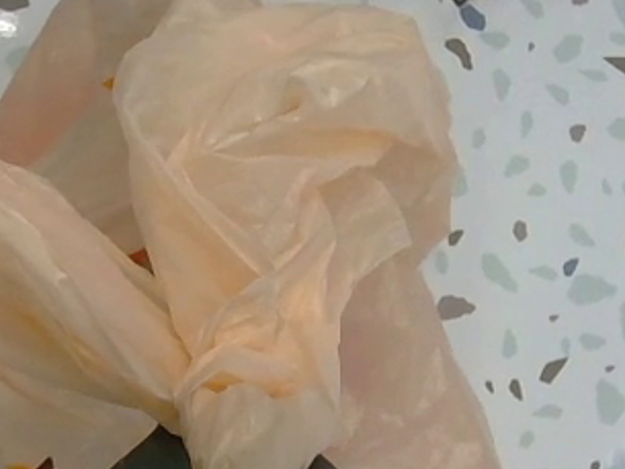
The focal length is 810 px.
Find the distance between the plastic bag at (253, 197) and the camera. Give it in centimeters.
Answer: Looks like 12.3 centimeters.
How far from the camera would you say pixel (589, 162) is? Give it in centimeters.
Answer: 44.0 centimeters.
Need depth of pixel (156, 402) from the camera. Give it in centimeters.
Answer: Pixel (156, 402) sits about 10.1 centimeters away.
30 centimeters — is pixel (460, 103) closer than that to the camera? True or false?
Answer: false
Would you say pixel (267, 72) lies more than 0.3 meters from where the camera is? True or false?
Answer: false
